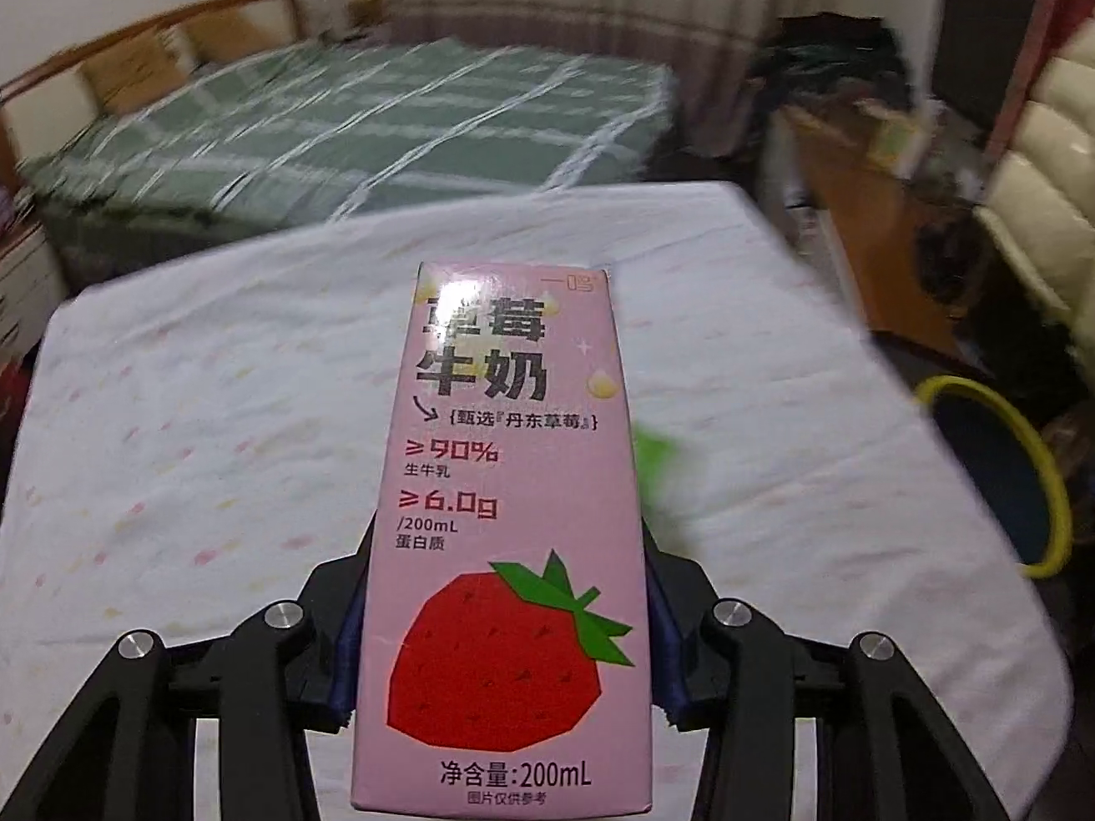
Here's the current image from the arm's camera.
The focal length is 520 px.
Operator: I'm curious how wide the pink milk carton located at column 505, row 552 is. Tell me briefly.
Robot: roughly 48mm
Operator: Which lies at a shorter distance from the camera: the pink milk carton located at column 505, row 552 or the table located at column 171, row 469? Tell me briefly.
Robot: The pink milk carton, it seems.
